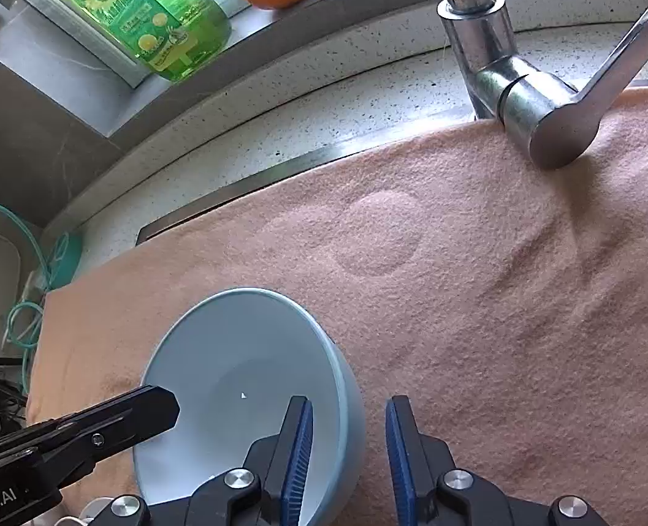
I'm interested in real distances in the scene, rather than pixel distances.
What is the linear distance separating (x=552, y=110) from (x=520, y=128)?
0.067 feet

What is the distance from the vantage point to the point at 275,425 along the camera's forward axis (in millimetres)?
149

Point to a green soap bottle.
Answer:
[138, 13]

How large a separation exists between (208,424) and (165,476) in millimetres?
33

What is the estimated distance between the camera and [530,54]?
24.7cm

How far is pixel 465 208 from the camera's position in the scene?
0.179 m

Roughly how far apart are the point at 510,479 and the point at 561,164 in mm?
149

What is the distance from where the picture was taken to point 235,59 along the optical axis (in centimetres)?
34.3

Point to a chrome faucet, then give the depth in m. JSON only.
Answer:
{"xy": [530, 123], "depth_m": 0.142}

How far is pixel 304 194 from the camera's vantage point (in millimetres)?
244

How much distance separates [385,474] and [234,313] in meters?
0.095

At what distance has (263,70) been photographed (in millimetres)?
342

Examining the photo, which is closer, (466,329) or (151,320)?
(466,329)

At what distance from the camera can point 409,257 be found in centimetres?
18.5

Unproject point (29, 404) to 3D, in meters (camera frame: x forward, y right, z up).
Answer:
(0.370, -0.404, -0.172)

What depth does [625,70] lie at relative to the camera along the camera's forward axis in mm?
108

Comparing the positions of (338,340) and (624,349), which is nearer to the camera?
(624,349)

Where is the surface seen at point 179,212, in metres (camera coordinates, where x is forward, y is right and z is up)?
(0.387, -0.155, 0.058)

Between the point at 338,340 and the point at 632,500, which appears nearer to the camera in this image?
the point at 632,500
